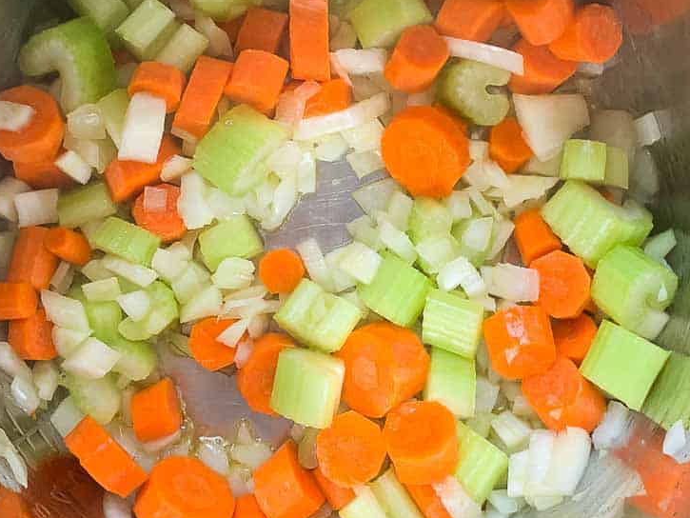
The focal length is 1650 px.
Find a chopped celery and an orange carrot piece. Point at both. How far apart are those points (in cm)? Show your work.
Chopped celery: at (595, 222), depth ≈ 44.3 cm
Orange carrot piece: at (185, 505), depth ≈ 43.9 cm
Offset across the image ≈ 13.3 cm
Depth offset = 44.3 − 43.9 = 0.4 cm
Distance = √(offset across the image² + depth offset²) = √(13.3² + 0.4²) = 13.3 cm
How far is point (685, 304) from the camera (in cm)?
43.6
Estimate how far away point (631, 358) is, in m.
0.432
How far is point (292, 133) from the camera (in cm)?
45.9
